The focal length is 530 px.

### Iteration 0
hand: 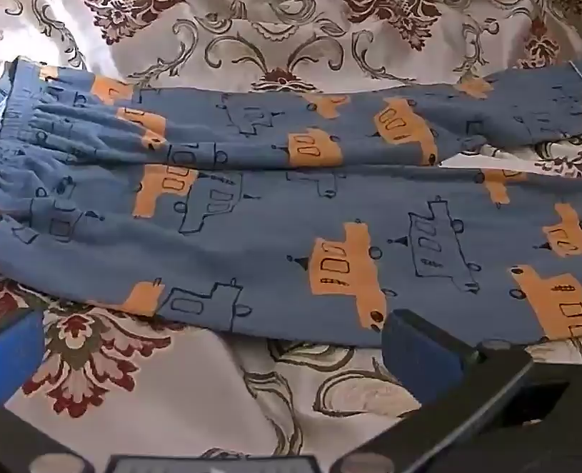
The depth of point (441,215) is 35.7 centimeters.

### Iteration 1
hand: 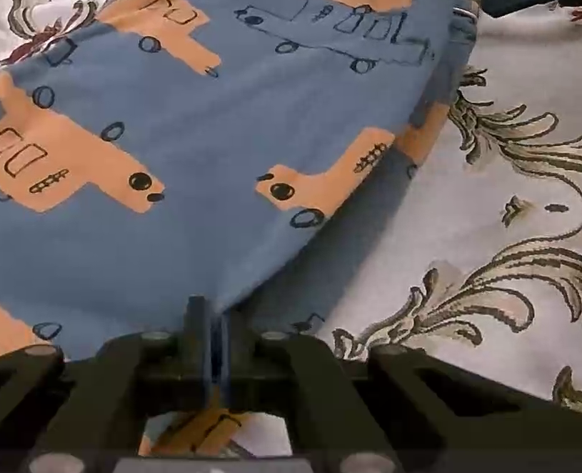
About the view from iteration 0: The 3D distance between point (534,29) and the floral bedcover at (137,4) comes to 51.0 centimeters.
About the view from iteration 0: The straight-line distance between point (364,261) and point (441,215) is 8.1 centimeters.
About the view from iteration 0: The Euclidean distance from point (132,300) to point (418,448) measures 20.6 centimeters.
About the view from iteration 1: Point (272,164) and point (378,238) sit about 4.9 centimeters from each other.
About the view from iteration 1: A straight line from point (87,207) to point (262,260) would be 6.5 centimeters long.
